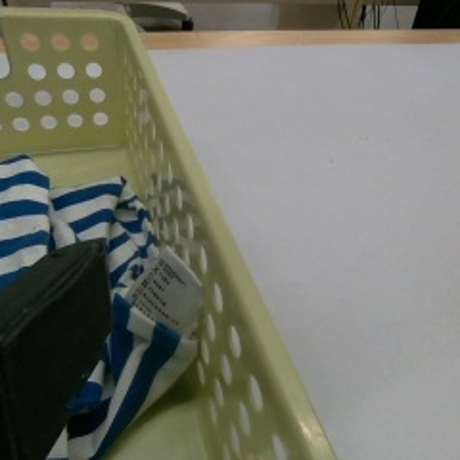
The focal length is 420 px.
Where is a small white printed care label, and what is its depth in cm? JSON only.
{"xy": [167, 290], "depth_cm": 14.1}
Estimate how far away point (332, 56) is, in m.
0.435
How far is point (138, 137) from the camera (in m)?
0.220
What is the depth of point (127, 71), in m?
0.224
